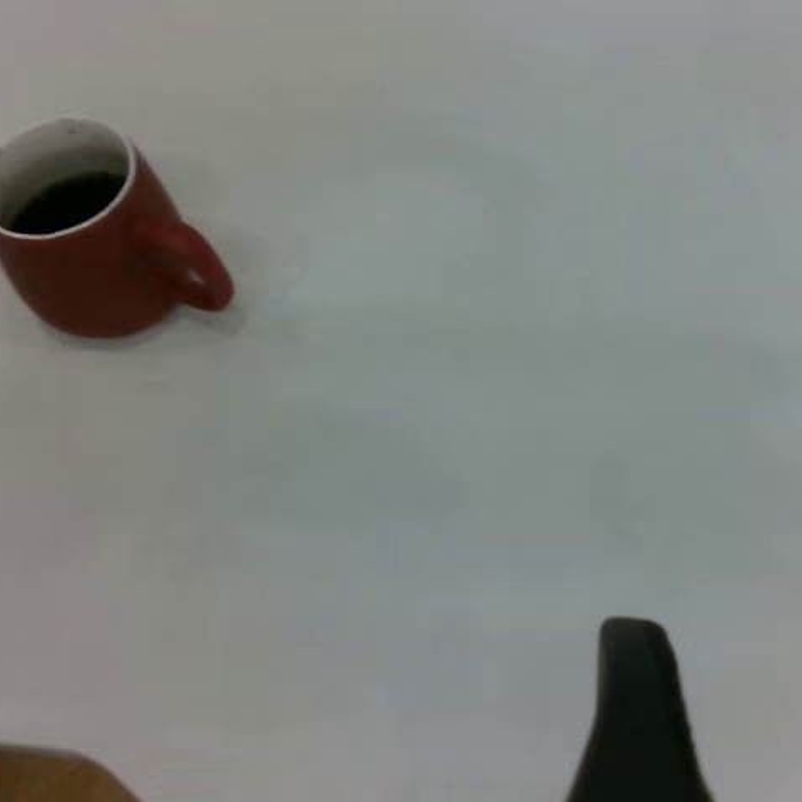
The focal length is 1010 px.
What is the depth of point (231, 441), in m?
0.541
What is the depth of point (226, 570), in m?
0.506
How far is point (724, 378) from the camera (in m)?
0.557
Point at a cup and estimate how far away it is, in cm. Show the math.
Location: (91, 234)
Edges: (21, 295), (163, 189)
Apparent size = √((163 − 21)² + (295 − 189)²) = 177 px
Actual size ≈ 9.6 cm
Depth = focal length × actual size ÷ apparent size = 1010 × 9.6 ÷ 177 = 54.8 cm
